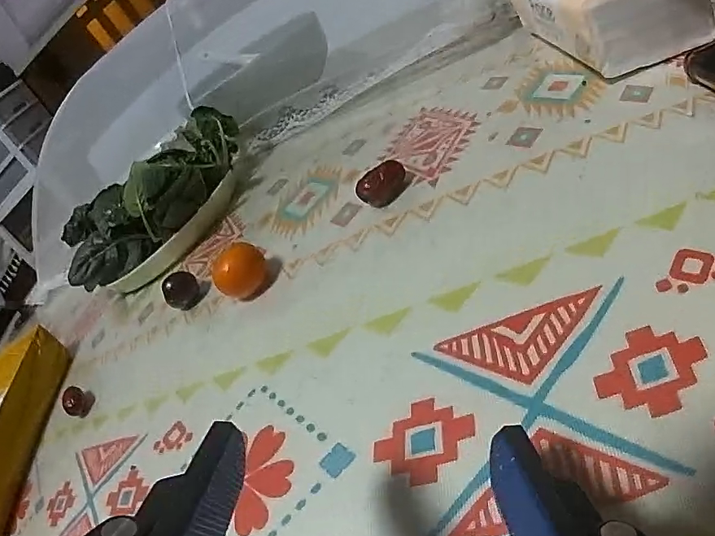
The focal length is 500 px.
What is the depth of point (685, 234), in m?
0.16
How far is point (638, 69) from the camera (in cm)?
23.4
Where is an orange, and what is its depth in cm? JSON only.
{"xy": [239, 272], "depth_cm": 27.0}
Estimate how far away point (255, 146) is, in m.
0.47
